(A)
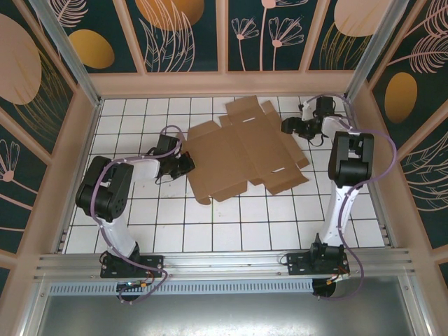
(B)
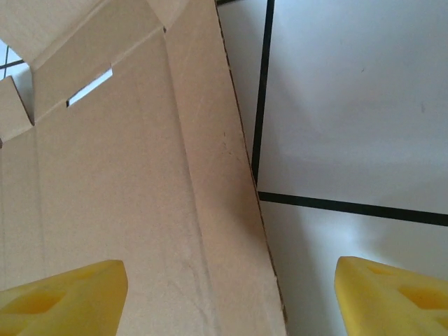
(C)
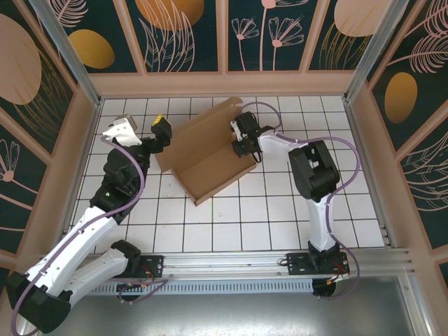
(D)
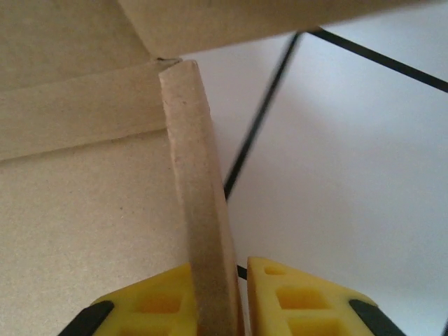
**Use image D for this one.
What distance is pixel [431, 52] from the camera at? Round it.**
Maybe 4 inches.

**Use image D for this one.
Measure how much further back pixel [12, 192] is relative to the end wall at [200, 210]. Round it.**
Looks like 2 inches.

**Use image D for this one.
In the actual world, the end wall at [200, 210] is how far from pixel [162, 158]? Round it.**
Best guess: 2 inches.

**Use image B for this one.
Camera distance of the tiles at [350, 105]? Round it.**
That's 4 inches.

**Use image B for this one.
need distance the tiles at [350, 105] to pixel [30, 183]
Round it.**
I get 10 inches.

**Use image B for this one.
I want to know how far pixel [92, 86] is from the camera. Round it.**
It's roughly 8 inches from the lens.

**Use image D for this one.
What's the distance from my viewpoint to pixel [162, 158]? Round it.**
The camera is 4 inches from pixel [162, 158].

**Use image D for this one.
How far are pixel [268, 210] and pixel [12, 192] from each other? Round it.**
I'd say 4 inches.

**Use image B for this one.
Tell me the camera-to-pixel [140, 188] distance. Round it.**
Roughly 7 inches from the viewpoint.

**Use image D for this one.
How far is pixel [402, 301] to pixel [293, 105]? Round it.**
About 3 inches, straight-line.

